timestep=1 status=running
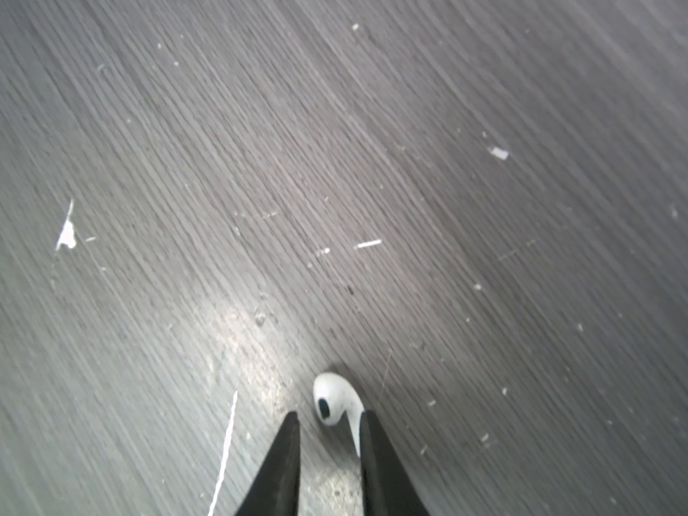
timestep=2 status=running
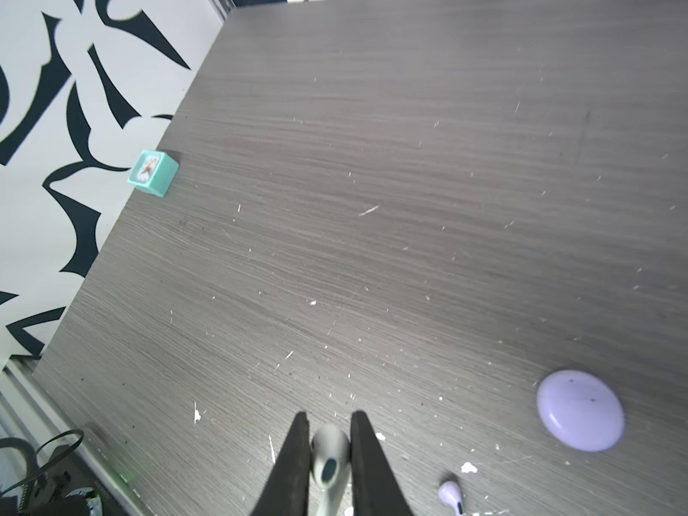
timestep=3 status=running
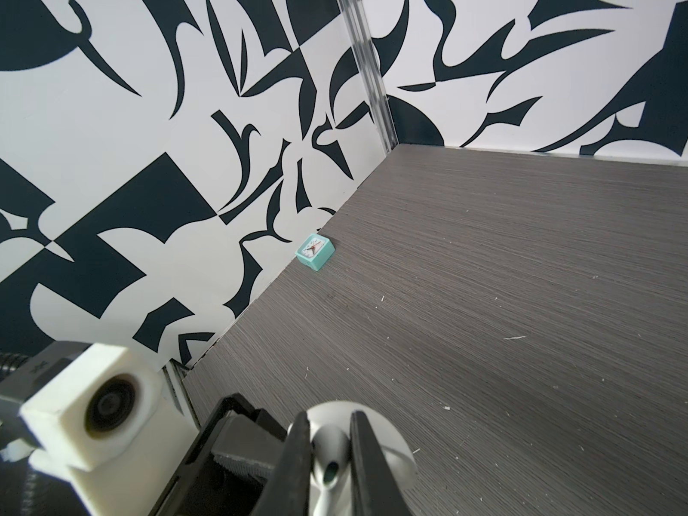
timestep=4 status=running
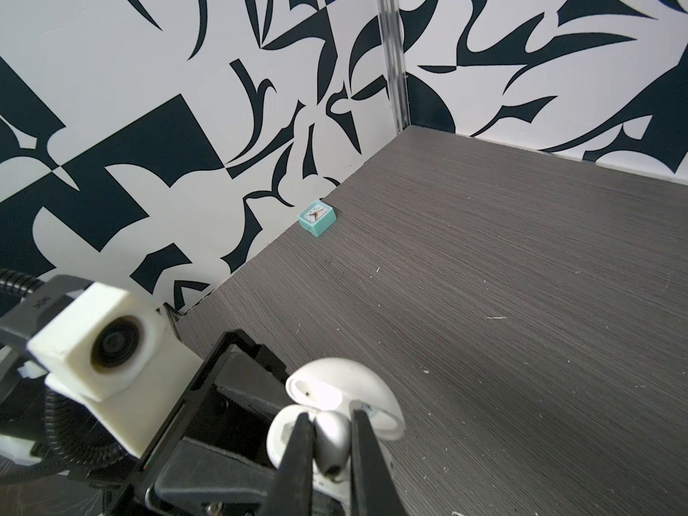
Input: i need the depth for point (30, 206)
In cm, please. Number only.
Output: 40.8
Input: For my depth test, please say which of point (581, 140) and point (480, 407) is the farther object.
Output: point (581, 140)
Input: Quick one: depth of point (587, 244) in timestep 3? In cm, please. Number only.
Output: 40.2
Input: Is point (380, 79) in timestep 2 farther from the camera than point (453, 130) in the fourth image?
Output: no
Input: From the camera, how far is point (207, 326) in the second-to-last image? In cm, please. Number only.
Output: 62.1
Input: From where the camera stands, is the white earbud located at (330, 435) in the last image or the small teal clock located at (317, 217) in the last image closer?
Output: white earbud
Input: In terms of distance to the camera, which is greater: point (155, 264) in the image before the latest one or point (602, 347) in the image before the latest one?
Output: point (155, 264) in the image before the latest one
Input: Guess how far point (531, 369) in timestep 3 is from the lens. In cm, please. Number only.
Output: 33.5
